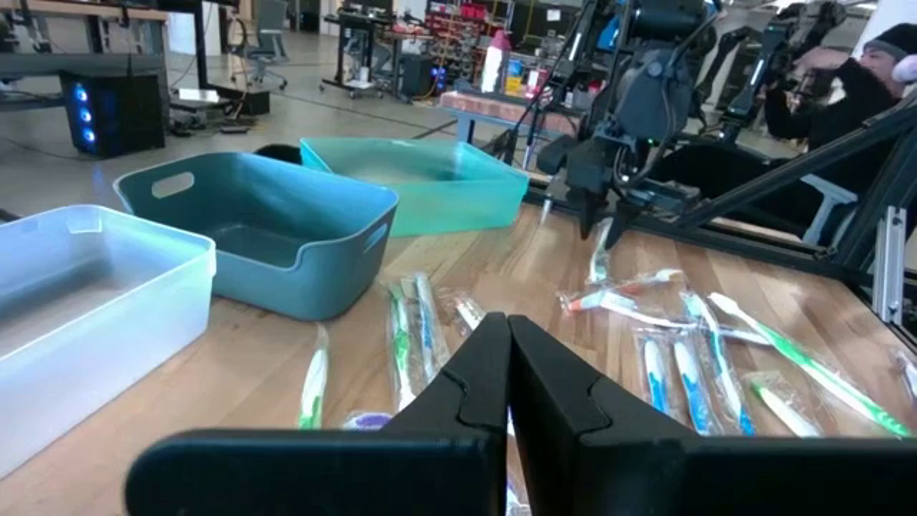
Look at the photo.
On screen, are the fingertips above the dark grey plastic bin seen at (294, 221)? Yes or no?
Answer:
no
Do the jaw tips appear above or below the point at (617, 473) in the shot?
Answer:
above
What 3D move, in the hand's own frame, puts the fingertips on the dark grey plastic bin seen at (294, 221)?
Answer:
left 185 millimetres; down 69 millimetres; forward 369 millimetres
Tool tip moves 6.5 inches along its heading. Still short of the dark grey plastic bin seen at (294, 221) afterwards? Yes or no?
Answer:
yes
